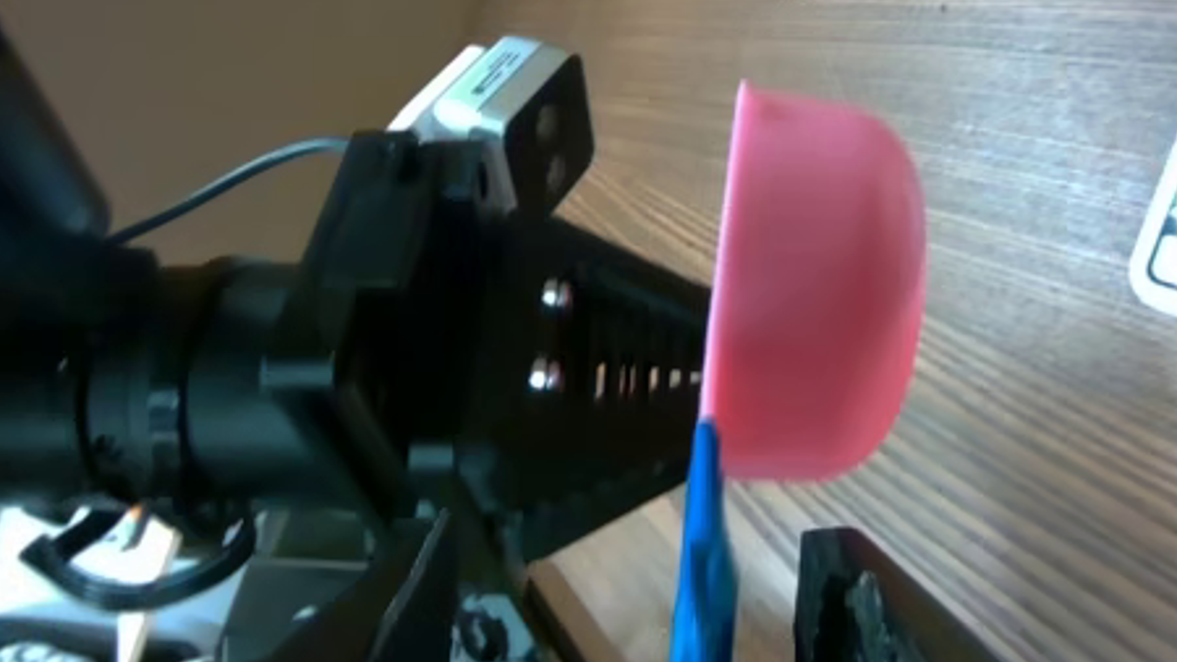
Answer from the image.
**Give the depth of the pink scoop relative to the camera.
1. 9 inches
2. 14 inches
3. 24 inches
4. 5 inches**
4. 5 inches

